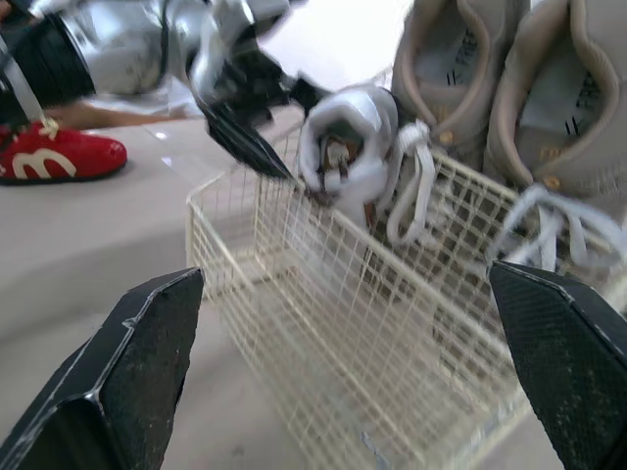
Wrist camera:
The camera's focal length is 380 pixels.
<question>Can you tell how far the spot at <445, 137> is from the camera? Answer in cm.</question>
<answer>The depth is 25.2 cm.</answer>
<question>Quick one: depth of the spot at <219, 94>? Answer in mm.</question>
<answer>I'd say 269 mm.</answer>
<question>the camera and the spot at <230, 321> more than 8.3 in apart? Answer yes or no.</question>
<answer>yes</answer>
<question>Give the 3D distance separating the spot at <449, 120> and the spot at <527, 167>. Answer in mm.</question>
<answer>Just about 57 mm.</answer>
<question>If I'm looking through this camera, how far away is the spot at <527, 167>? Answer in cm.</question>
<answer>Estimated at 22.1 cm.</answer>
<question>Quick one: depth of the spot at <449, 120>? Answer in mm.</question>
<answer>Estimated at 247 mm.</answer>
